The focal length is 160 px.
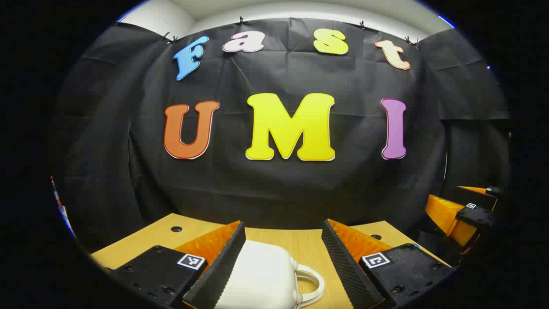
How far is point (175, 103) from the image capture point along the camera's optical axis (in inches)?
23.85

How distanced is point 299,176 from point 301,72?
469 mm

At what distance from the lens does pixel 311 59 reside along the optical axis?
1.791ft

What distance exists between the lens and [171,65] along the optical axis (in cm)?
62.4

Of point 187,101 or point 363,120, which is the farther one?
point 187,101

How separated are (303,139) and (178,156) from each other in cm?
52.6

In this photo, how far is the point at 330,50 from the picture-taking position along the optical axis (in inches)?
20.86

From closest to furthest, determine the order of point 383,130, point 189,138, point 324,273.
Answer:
point 324,273 → point 383,130 → point 189,138

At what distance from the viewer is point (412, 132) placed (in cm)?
49.3

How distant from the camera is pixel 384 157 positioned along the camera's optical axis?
51.6 cm

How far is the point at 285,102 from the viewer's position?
557 millimetres

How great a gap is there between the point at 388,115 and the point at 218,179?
745 millimetres

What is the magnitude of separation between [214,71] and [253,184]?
0.604 meters

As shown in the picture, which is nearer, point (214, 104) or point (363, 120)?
point (363, 120)

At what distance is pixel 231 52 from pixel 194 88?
0.870 ft

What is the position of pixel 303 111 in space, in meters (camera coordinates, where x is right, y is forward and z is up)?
(0.102, 0.548, 0.178)

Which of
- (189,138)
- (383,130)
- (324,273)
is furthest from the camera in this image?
(189,138)

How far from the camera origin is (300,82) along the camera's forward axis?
551 millimetres

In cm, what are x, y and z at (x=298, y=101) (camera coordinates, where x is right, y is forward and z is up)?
(8.5, 55.1, 22.5)

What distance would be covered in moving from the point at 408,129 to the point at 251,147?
2.226ft

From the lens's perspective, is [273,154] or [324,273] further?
[273,154]

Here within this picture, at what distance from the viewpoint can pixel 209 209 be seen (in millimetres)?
581

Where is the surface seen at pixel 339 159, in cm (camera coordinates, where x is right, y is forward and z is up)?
(23.5, 53.7, -2.2)
